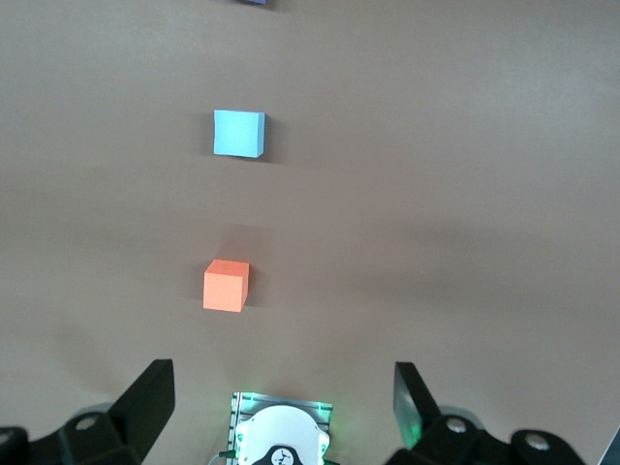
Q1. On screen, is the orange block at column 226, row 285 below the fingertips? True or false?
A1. false

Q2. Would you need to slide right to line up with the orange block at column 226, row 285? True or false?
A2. false

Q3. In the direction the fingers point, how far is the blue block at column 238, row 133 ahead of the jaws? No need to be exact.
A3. 37 cm

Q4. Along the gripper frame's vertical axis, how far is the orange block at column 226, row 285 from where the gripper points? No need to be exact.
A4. down: 7 cm

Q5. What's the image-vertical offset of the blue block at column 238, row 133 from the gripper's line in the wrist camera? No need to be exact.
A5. up: 16 cm

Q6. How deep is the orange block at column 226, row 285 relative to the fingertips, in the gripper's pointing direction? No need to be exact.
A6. 42 cm

